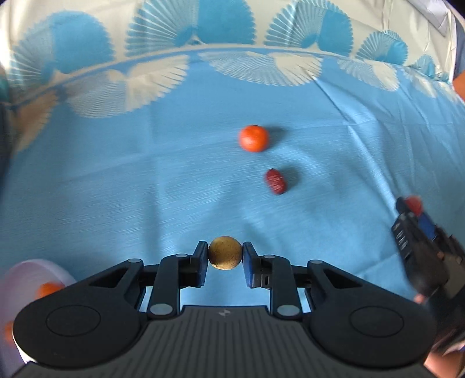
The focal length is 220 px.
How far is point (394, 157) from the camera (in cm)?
27.6
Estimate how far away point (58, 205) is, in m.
0.231
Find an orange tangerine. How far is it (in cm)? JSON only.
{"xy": [253, 138], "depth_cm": 25.8}
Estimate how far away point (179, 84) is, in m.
0.337
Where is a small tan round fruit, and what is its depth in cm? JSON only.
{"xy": [225, 252], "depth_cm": 13.1}
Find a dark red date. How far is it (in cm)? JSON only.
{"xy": [275, 181], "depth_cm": 23.9}
